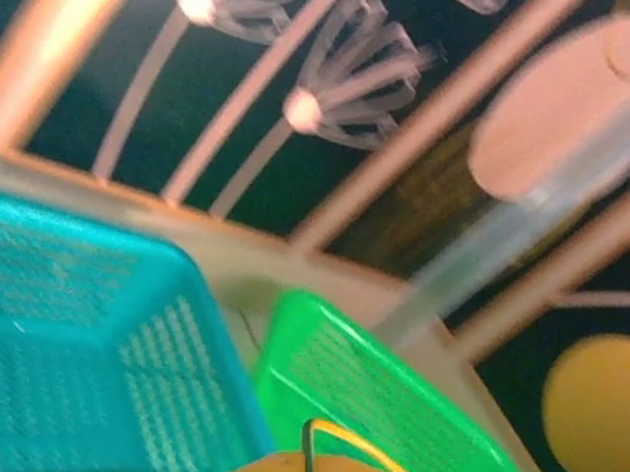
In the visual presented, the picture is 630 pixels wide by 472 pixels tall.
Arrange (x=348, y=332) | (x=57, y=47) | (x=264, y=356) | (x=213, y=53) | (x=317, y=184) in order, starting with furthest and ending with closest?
(x=348, y=332) > (x=317, y=184) > (x=264, y=356) > (x=213, y=53) > (x=57, y=47)

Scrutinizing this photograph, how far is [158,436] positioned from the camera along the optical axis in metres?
0.495

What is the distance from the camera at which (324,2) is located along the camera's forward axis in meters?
0.489

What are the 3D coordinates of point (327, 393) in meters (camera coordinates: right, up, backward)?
(0.013, -0.175, -0.725)

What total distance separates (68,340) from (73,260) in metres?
0.075

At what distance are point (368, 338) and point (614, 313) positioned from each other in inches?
11.40

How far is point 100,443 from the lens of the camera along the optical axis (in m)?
0.485

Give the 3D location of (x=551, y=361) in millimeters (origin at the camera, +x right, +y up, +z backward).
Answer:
(283, -151, -790)

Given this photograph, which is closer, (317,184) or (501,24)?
(501,24)

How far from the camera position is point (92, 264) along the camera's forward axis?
507 millimetres

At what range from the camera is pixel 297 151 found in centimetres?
59.7

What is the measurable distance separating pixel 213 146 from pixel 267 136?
0.161 ft

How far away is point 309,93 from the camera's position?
1.807ft

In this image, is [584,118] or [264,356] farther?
[584,118]

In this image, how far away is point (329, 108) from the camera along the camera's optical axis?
0.575 meters

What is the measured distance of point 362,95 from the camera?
0.580 m

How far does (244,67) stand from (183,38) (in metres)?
0.058
